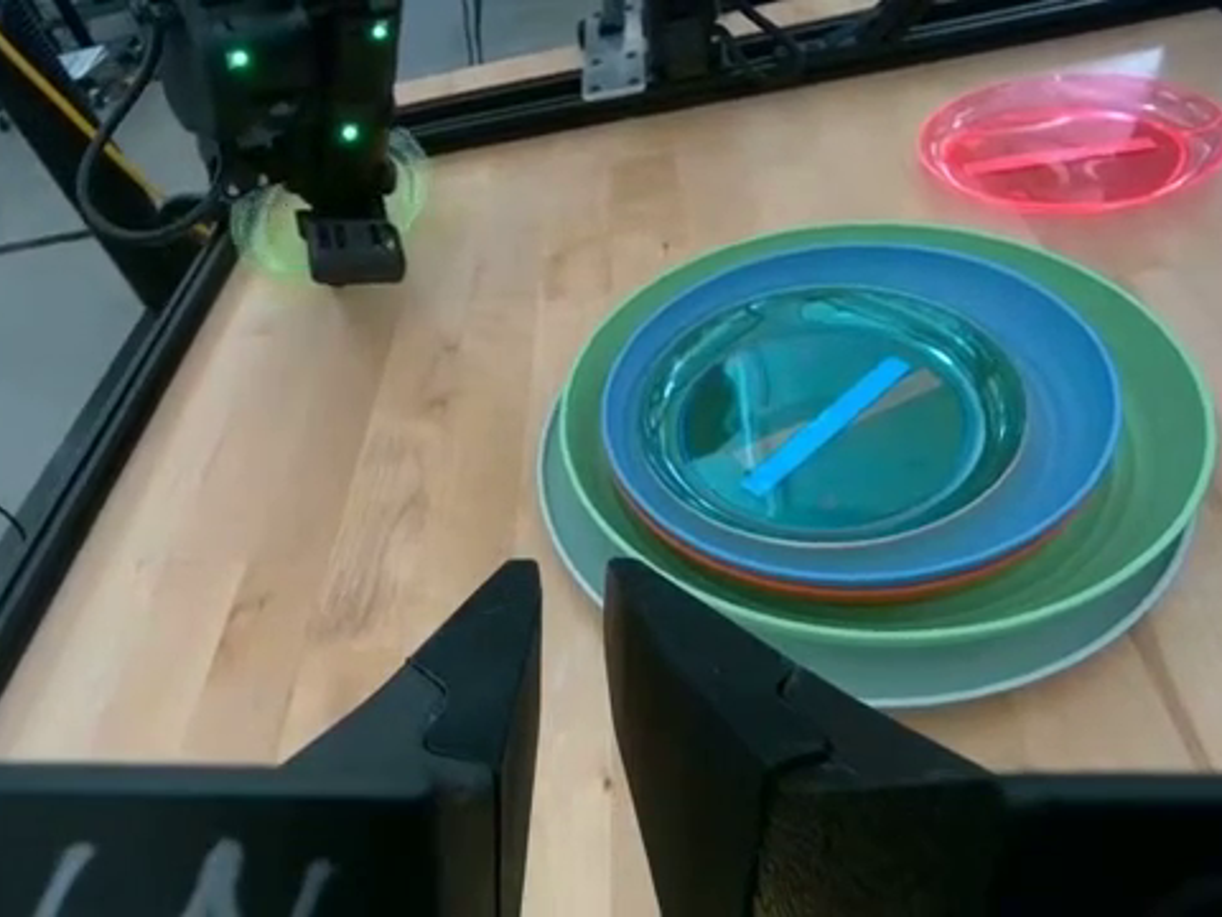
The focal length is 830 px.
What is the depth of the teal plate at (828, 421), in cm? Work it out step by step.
True size ≈ 15.5 cm
Opposite edges: (637, 416), (1022, 416)
Size in pixels = 1022 - 637 = 385 px
Distance from the camera = focal length × true size / size in pixels = 830 × 15.5 / 385 = 33.4 cm
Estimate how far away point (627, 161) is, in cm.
61.9
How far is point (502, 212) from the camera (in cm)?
60.9
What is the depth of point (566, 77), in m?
0.710
